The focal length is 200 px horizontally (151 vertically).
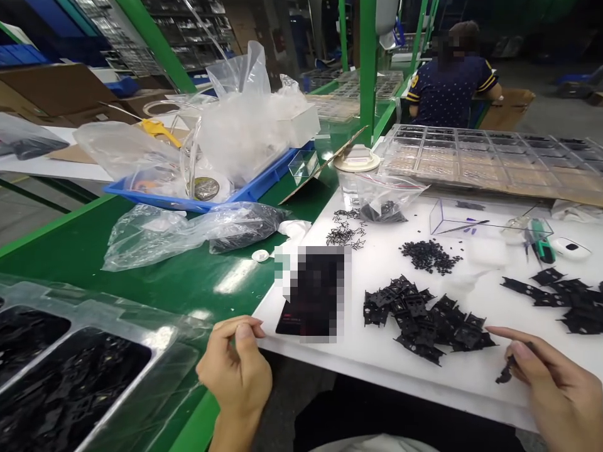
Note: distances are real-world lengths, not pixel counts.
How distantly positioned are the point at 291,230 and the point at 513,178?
485mm

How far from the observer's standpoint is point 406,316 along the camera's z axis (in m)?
0.245

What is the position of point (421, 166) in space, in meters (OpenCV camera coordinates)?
(0.265, -0.177, 0.402)

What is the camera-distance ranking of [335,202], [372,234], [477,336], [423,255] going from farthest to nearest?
[335,202]
[372,234]
[423,255]
[477,336]

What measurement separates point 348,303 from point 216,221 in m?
0.321

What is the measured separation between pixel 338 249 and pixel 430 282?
0.169m

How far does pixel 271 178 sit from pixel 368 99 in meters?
0.414

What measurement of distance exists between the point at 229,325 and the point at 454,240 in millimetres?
377

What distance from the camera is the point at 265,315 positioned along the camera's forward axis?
31.0cm

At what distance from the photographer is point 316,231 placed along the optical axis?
402 millimetres

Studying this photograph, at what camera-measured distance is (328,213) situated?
1.493ft

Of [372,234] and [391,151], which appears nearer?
[372,234]

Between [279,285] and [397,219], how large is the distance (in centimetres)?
25.6

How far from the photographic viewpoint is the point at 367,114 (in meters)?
0.579

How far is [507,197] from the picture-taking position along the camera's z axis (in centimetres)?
38.3

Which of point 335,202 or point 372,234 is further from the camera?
point 335,202

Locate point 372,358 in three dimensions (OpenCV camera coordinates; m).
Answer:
(0.085, 0.216, 0.235)

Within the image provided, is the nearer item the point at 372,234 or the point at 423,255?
the point at 423,255

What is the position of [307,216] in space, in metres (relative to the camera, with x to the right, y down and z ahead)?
(0.017, -0.035, 0.557)

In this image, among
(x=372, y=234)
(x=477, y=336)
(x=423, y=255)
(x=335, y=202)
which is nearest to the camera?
(x=477, y=336)

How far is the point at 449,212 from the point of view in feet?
1.178

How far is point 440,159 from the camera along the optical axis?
417mm

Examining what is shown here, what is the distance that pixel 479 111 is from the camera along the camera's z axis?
1.084 metres
